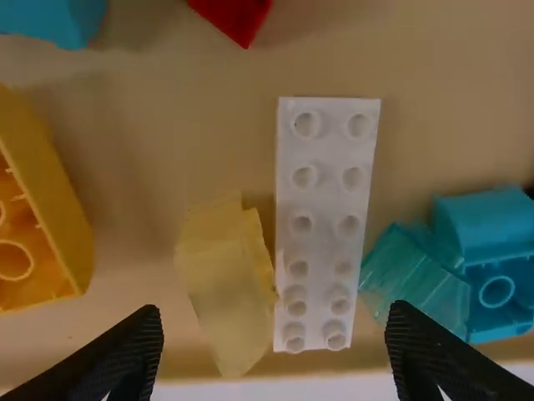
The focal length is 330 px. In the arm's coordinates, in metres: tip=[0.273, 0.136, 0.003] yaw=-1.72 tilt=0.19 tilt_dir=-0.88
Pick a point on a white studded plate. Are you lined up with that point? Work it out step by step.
White studded plate: at (320, 217)
Spot straight below the gripper: (266, 276)
Gap right in the picture ≈ 0.019 m
Gap up in the picture ≈ 0.022 m
Picture right, in the arm's axes = (cos(yaw), sin(yaw)) = (cos(-1.72), sin(-1.72)) = (-0.149, -0.989)
Picture up, in the arm's axes = (-sin(yaw), cos(yaw)) = (0.989, -0.149)
Move = gap right · picture right + gap up · picture up = 0.019 · (-0.149, -0.989) + 0.022 · (0.989, -0.149) = (0.019, -0.022) m
Goal = tip + move = (0.273, 0.136) + (0.019, -0.022) = (0.292, 0.114) m
Distance to move = √(0.019² + (-0.022)²) = 0.029 m
Lined up (within 0.02 m)? 0.029 ≥ 0.02, so no
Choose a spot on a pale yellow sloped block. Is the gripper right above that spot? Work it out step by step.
Pale yellow sloped block: at (224, 289)
Spot straight below the gripper: (266, 276)
Gap right in the picture ≈ -0.014 m
Gap up in the picture ≈ 0.013 m (as if seen from straight overhead; perspective puts the point's pixel below the landing spot)
Picture right, in the arm's axes = (cos(yaw), sin(yaw)) = (cos(-1.72), sin(-1.72)) = (-0.149, -0.989)
Picture up, in the arm's axes = (-sin(yaw), cos(yaw)) = (0.989, -0.149)
Move = gap right · picture right + gap up · picture up = -0.014 · (-0.149, -0.989) + 0.013 · (0.989, -0.149) = (0.015, 0.012) m
Goal = tip + move = (0.273, 0.136) + (0.015, 0.012) = (0.288, 0.148) m
Distance to move = √(0.015² + 0.012²) = 0.019 m
Lined up (within 0.02 m)? 0.019 < 0.02, so yes
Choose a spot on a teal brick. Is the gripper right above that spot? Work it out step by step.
Teal brick: at (489, 221)
Spot straight below the gripper: (266, 276)
Gap right in the picture ≈ 0.077 m
Gap up in the picture ≈ 0.021 m
Picture right, in the arm's axes = (cos(yaw), sin(yaw)) = (cos(-1.72), sin(-1.72)) = (-0.149, -0.989)
Picture up, in the arm's axes = (-sin(yaw), cos(yaw)) = (0.989, -0.149)
Move = gap right · picture right + gap up · picture up = 0.077 · (-0.149, -0.989) + 0.021 · (0.989, -0.149) = (0.009, -0.079) m
Goal = tip + move = (0.273, 0.136) + (0.009, -0.079) = (0.282, 0.057) m
Distance to move = √(0.009² + (-0.079)²) = 0.080 m
Lined up (within 0.02 m)? 0.080 ≥ 0.02, so no
